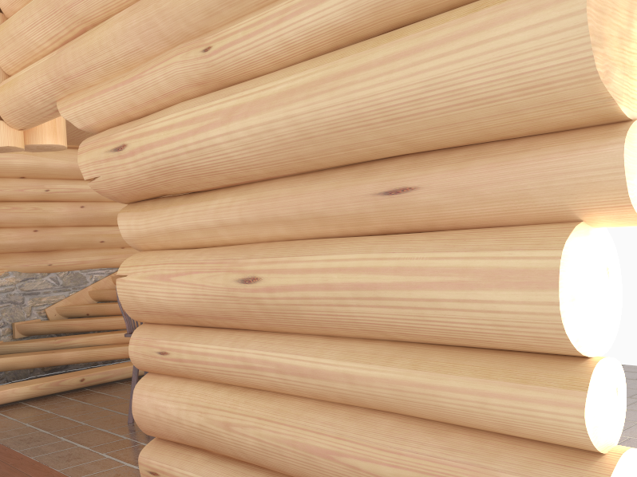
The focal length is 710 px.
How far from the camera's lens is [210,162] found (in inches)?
143

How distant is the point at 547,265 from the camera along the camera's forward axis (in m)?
2.32

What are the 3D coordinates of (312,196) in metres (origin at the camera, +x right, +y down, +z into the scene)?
(-0.03, -0.19, 3.24)

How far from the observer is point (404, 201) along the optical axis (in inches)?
112

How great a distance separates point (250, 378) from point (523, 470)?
150cm

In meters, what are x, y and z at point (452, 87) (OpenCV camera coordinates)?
(0.47, -0.53, 2.52)

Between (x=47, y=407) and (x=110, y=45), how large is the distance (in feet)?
15.5

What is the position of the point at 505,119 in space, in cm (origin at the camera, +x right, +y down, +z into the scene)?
(65, -41, 249)

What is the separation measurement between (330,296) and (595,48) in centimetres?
141

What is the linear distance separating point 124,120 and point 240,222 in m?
1.42

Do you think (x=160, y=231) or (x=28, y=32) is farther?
(x=28, y=32)

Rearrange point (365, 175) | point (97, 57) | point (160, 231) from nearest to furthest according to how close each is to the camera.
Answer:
1. point (365, 175)
2. point (160, 231)
3. point (97, 57)

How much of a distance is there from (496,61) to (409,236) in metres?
0.78

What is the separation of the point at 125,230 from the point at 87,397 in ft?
13.9

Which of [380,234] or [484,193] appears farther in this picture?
[380,234]

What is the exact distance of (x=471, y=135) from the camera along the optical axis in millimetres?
2633

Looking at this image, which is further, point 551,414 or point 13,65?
point 13,65

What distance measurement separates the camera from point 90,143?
457 cm

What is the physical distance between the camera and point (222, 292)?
3.56 metres

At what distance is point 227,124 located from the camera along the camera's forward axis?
11.2 ft

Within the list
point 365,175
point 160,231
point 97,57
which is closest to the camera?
point 365,175

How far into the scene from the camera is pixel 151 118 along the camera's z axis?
410cm

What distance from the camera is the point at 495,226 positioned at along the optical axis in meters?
2.67
